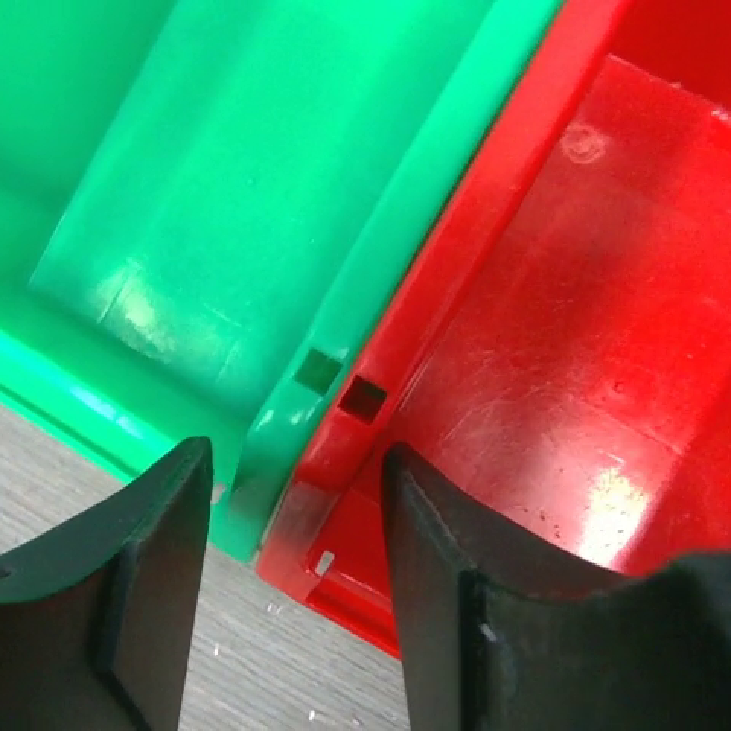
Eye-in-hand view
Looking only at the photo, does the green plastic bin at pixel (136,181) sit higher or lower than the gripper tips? The green plastic bin at pixel (136,181) is higher in the photo.
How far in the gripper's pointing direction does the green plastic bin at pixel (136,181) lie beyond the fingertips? Close to 3.6 inches.
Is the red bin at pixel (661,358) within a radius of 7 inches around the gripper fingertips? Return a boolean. True
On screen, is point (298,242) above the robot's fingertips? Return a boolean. True.
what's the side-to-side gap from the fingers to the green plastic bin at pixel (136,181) Roughly 1.9 inches to the left for the green plastic bin at pixel (136,181).
